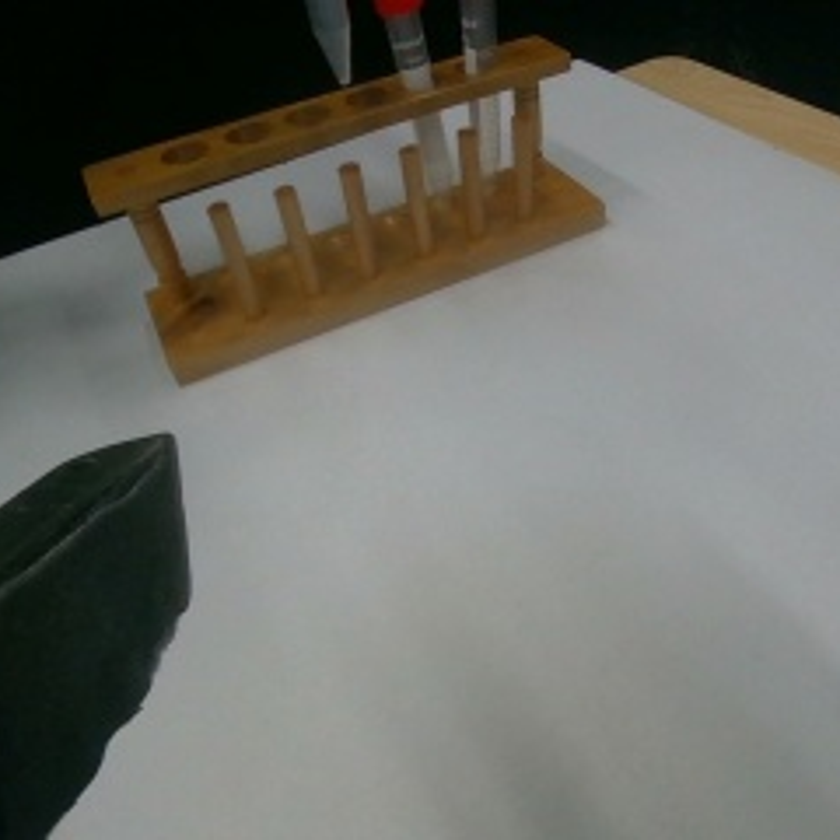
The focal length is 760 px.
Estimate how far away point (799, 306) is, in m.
0.360
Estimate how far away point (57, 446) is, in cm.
33.6
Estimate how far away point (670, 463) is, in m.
0.300
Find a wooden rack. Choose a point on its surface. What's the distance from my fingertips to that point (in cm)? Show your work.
Where the fingertips would meet: at (538, 463), depth ≈ 11.2 cm
Wooden rack: at (229, 313), depth ≈ 37.4 cm
Ahead = object depth − fingertip depth = 37.4 − 11.2 = 26.2 cm
Right of the fingertips ≈ -13.1 cm
Down from the fingertips ≈ -5.8 cm
Straight-line distance = √(ahead² + right² + down²) = √(26.2² + (-13.1)² + (-5.8)²) = 29.9 cm
